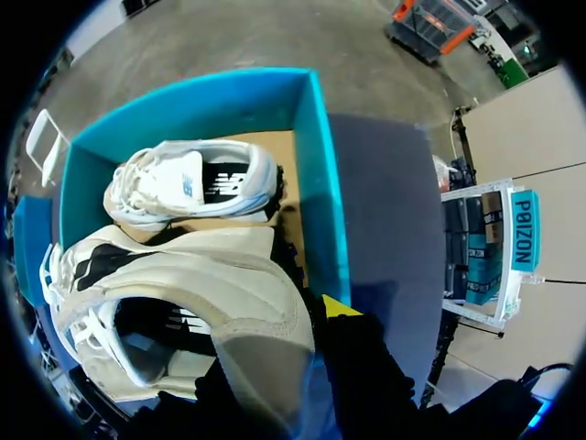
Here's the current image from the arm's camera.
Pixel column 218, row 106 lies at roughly 188 millimeters from the camera.
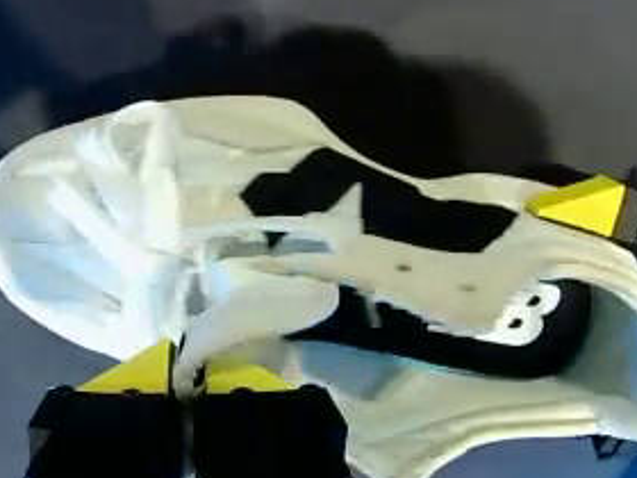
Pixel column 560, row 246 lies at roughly 154 millimeters from the camera.
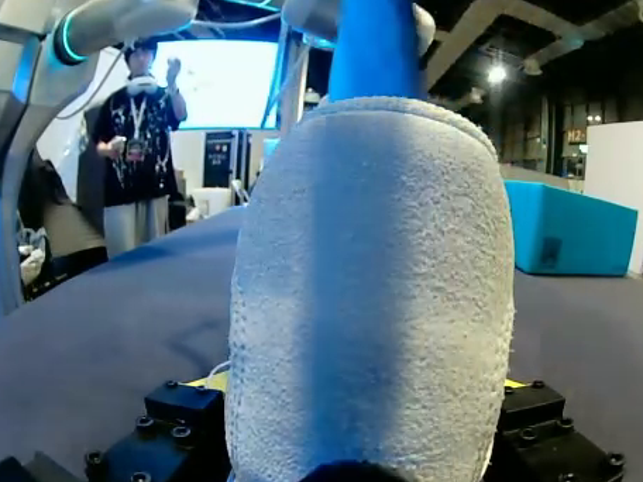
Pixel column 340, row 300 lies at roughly 61 millimeters from the camera.
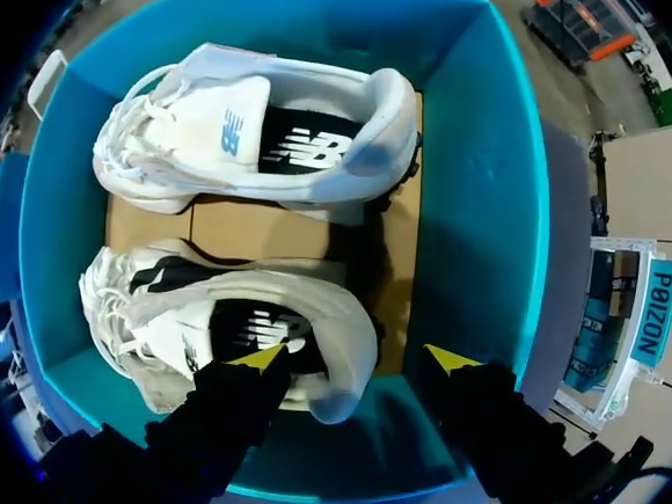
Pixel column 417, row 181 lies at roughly 202 millimeters from the camera.
